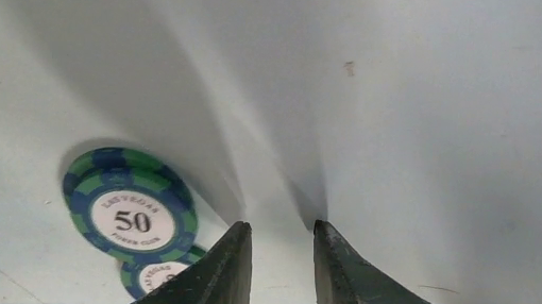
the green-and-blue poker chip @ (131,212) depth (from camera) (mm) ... 141
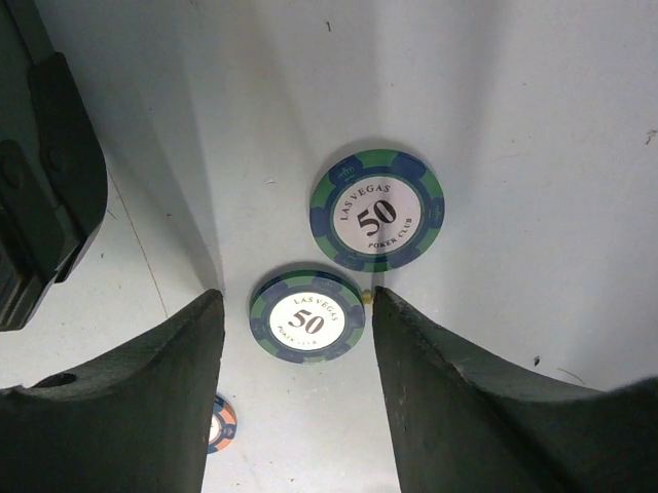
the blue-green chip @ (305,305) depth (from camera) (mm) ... 152
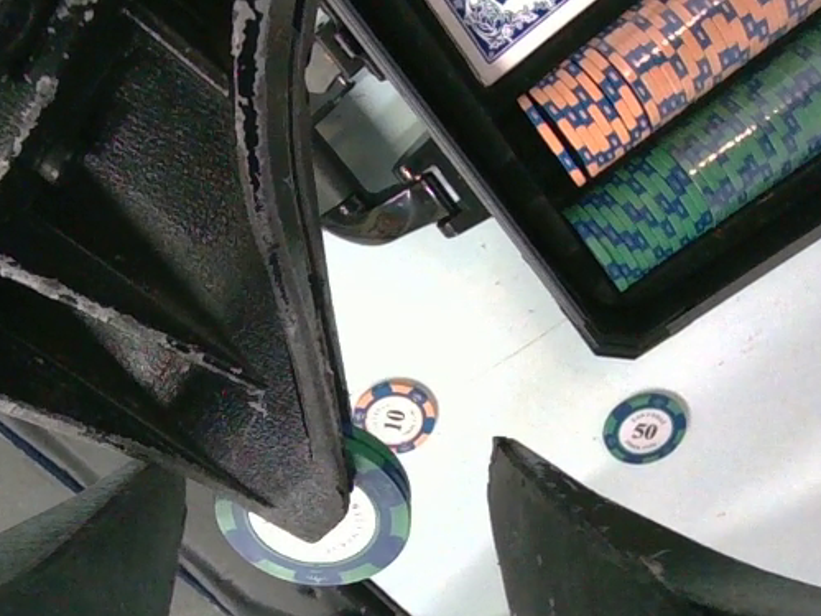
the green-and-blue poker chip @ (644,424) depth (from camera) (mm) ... 349
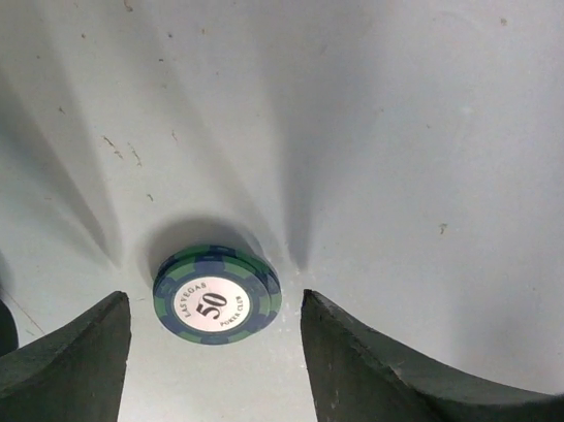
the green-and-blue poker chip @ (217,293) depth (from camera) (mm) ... 153
